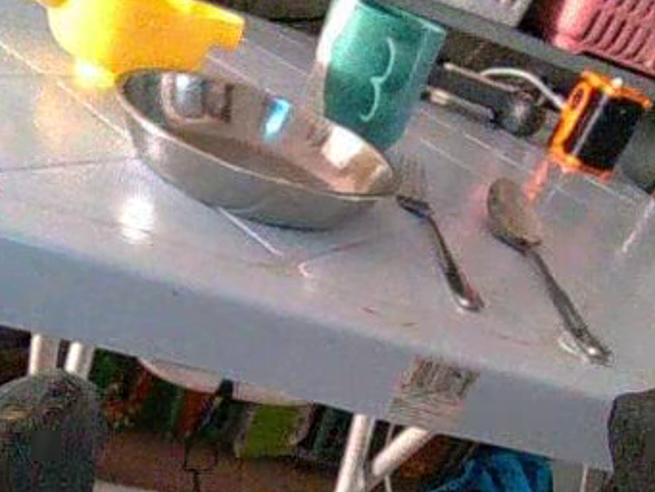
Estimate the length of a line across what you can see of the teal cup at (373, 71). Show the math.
True size ~ 7.0 cm
Edge pixels: (325, 51), (421, 91)
Size in the image = sqrt((421 - 325)**2 + (91 - 51)**2) = 104 px
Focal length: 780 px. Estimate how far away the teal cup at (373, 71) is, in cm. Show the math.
Distance = focal length * true size / size in the image = 780 * 7.0 / 104 = 52.5 cm
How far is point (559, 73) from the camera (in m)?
1.03
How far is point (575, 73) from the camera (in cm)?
102.6
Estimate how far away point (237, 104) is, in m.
0.47
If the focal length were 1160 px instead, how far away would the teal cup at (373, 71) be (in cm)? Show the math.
Distance = focal length * true size / size in the image = 1160 * 7.0 / 104 = 78.1 cm
